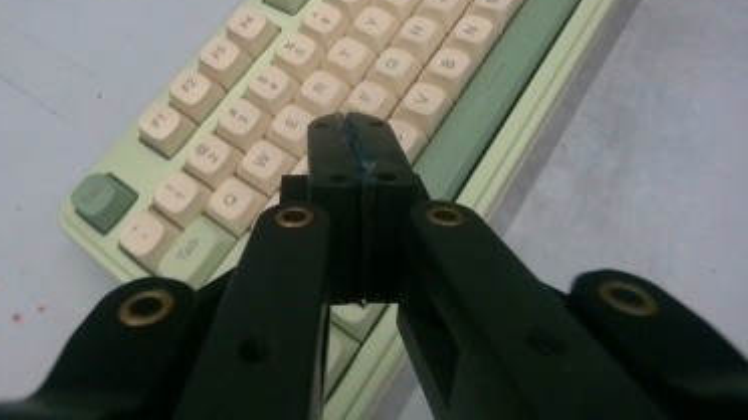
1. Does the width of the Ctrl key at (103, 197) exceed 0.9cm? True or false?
True
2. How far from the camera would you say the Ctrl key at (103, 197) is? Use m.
Around 0.164m
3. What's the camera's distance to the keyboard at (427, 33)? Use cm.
Around 17.6cm
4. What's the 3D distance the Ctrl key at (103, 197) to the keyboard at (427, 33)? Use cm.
Around 14.2cm
